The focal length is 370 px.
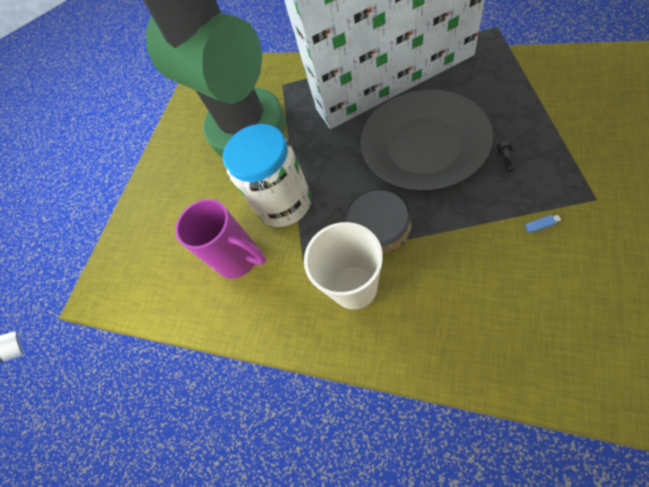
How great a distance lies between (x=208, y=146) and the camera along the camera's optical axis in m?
0.64

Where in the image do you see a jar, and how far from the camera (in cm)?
(268, 174), 43.3 cm

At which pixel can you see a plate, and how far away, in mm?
(427, 140), 548 mm

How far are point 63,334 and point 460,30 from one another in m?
1.69

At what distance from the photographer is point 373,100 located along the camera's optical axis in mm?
590

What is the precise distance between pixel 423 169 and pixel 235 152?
0.26 m

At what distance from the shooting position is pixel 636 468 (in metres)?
0.94

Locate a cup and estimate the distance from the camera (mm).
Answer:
(345, 264), 474 mm

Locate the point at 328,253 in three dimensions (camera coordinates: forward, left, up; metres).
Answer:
(0.440, -0.005, -0.012)

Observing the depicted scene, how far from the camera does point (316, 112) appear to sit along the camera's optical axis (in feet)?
2.05

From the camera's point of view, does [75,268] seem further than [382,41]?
Yes

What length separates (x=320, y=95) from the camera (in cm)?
54.0

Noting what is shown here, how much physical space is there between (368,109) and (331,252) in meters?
0.29

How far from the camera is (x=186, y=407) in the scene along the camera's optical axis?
1.24 m

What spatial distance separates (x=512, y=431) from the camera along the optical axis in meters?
1.03

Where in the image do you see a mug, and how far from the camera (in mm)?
(224,247), 445 mm

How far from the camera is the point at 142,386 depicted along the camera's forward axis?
1305 mm

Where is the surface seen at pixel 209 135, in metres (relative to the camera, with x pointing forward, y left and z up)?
(0.602, 0.189, 0.178)

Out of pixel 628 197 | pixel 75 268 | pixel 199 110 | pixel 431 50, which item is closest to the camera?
pixel 628 197

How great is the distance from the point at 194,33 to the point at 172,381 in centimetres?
118.8

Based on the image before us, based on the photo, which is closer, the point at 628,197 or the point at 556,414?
the point at 556,414
